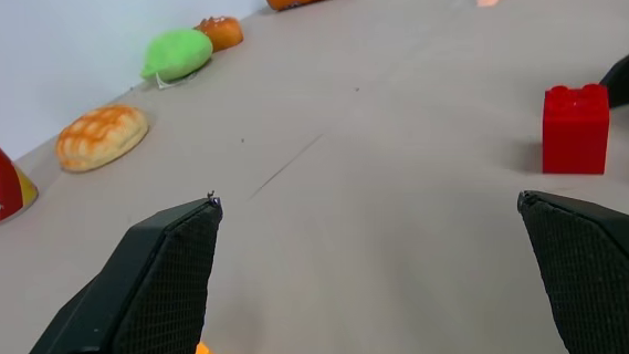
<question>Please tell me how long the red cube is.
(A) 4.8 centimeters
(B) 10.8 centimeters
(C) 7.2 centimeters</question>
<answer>A</answer>
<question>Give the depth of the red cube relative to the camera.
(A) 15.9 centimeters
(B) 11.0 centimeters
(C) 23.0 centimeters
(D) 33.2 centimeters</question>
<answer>C</answer>
